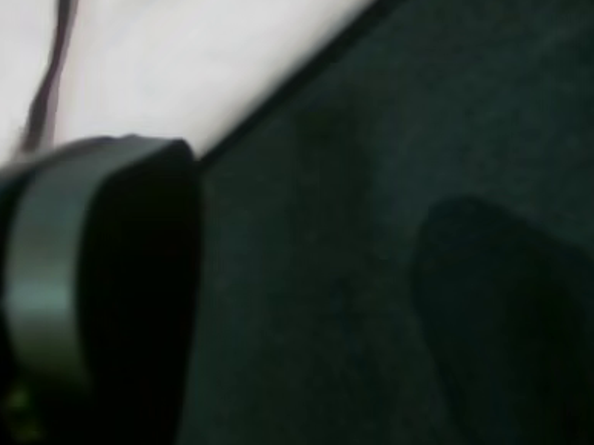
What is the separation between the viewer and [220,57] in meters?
0.177

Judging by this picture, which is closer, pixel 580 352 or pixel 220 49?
pixel 580 352

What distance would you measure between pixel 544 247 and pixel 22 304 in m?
0.080

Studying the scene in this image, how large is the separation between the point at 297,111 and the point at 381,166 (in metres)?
0.024

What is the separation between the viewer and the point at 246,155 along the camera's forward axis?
0.176 m

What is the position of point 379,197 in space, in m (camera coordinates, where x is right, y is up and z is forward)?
(0.015, 0.004, 0.151)

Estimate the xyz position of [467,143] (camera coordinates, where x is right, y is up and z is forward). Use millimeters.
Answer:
(28, 13, 135)

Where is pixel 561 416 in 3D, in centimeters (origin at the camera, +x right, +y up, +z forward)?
(4.2, -3.1, 12.7)

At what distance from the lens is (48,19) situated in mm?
220

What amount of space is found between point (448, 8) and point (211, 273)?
0.273 feet

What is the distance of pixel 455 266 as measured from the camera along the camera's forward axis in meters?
0.140

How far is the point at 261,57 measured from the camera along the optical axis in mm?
169

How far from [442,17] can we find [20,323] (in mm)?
88

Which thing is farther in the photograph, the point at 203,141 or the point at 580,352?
the point at 203,141

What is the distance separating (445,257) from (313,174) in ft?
0.112

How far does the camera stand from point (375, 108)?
149 mm

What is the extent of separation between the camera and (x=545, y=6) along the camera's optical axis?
12.2cm

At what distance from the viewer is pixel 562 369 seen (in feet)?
0.413

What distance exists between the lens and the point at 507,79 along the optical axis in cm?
12.9

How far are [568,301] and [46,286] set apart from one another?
0.079 meters
